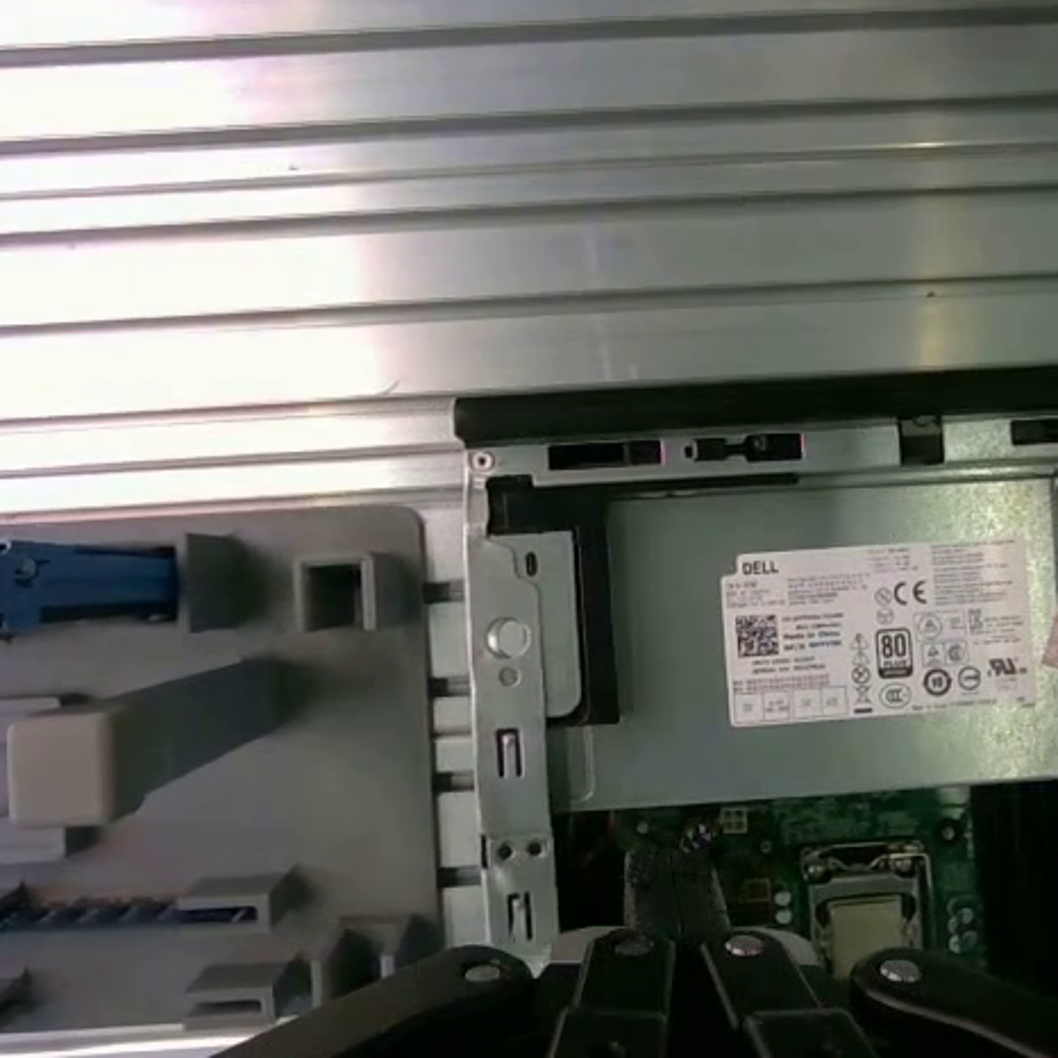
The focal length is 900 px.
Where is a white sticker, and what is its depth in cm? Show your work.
Position in the image: (902, 627)
Opposite edges: (724, 641), (1030, 620)
Apparent span = sqrt((1030 - 724)^2 + (641 - 620)^2) = 307 px
Physical span: about 7.7 cm
Distance from the camera = focal length * physical span / apparent span = 900 * 7.7 / 307 = 22.6 cm
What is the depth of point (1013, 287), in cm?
38.8
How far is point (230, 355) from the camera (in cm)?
38.0
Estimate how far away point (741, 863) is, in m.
0.359
